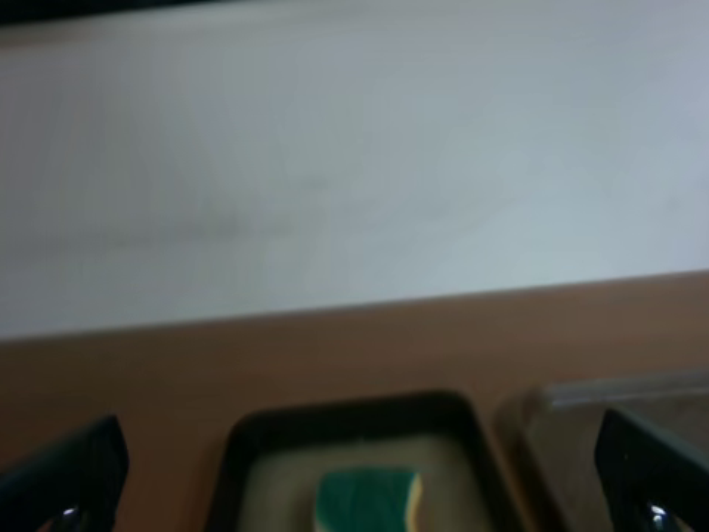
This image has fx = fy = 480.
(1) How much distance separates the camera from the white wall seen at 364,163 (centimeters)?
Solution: approx. 59.2 cm
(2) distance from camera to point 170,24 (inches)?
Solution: approx. 21.3 in
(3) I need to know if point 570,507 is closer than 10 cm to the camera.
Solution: no
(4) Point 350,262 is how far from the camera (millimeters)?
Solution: approx. 635 mm
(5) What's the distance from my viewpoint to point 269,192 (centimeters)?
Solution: approx. 60.4 cm
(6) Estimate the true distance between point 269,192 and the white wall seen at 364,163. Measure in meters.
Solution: approx. 0.124 m
